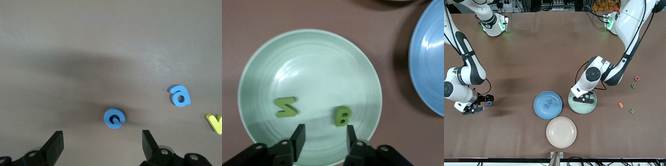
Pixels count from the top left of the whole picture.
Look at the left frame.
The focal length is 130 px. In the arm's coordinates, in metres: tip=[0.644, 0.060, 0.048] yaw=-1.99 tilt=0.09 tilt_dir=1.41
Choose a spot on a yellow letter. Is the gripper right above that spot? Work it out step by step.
Yellow letter: pixel (217, 123)
Going straight down, the gripper lands at: (106, 118)
Error right in the picture ~ 0.163 m
Error up in the picture ~ -0.007 m
Picture right, in the arm's axes = (cos(yaw), sin(yaw)) = (cos(-1.99), sin(-1.99)) = (-0.407, -0.913)
Picture up, in the arm's axes = (-sin(yaw), cos(yaw)) = (0.913, -0.407)
Move = error right * picture right + error up * picture up = 0.163 * (-0.407, -0.913) + (-0.007) * (0.913, -0.407) = (-0.073, -0.146) m
Goal = tip + move = (0.644, 0.060) + (-0.073, -0.146) = (0.571, -0.086) m
Distance to move = sqrt((-0.073)**2 + (-0.146)**2) = 0.163 m
Lined up (within 0.02 m)? 0.163 >= 0.02, so no
